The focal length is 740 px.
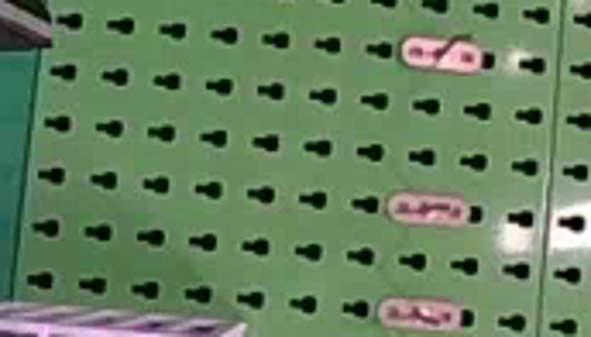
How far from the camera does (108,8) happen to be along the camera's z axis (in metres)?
0.742

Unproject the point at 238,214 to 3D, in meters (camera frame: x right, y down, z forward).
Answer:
(-0.052, 0.045, 0.710)

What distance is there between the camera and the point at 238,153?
71.6 centimetres

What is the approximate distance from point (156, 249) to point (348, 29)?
0.279 m

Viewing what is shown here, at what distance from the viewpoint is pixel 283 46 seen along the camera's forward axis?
749 mm

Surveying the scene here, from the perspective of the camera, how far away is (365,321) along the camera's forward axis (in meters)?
0.690

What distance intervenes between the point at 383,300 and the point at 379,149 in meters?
0.148

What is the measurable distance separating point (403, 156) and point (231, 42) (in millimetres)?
205

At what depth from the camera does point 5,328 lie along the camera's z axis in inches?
22.05

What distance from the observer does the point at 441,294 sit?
2.261ft

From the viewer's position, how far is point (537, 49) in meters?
0.709

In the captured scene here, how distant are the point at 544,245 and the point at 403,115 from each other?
0.604ft

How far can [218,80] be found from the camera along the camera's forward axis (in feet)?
2.380

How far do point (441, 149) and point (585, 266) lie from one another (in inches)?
7.02

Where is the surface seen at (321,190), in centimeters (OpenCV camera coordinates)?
(2.6, 2.2, 70.6)

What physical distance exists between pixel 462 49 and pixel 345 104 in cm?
12.5

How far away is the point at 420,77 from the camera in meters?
0.713

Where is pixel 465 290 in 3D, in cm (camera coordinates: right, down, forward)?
(16.3, 11.6, 68.8)
